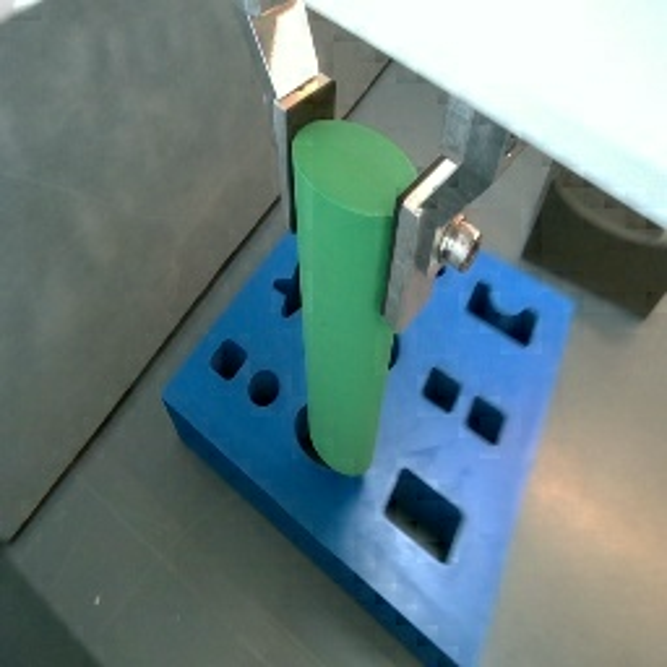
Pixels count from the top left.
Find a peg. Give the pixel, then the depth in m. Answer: (x=347, y=290), 0.145 m
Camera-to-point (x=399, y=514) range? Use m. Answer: 0.289
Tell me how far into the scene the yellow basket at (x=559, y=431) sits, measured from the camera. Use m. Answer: no yellow basket visible
